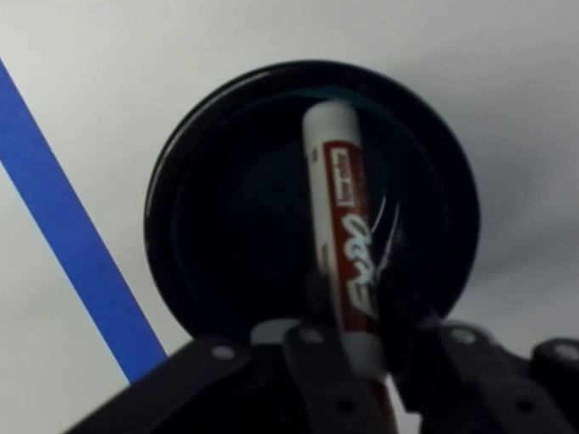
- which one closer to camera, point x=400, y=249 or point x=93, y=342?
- point x=400, y=249
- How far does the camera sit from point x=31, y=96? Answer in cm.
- 26.4 cm
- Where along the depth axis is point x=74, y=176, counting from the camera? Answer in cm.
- 27.2 cm
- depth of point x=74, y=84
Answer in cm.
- 26.4 cm
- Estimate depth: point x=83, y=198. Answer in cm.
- 27.4 cm
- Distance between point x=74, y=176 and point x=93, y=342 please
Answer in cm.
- 8.0 cm
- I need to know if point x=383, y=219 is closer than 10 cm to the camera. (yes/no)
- no
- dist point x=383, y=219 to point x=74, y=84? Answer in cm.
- 14.8 cm
